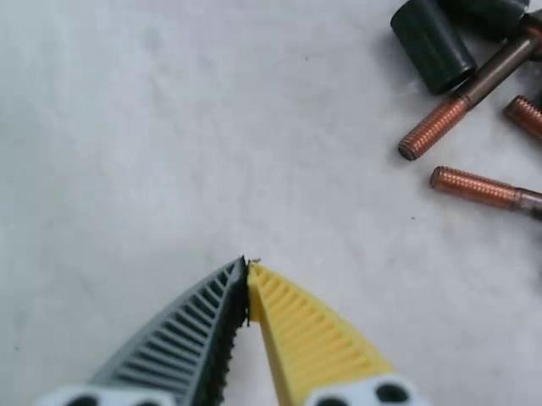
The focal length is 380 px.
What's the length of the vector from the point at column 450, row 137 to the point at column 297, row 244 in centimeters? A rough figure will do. 8 centimetres
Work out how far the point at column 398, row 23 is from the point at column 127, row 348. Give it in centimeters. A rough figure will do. 15 centimetres
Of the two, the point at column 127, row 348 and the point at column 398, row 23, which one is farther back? the point at column 398, row 23
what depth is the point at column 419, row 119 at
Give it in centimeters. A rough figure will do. 16 centimetres
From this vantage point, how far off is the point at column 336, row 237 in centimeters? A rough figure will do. 16 centimetres
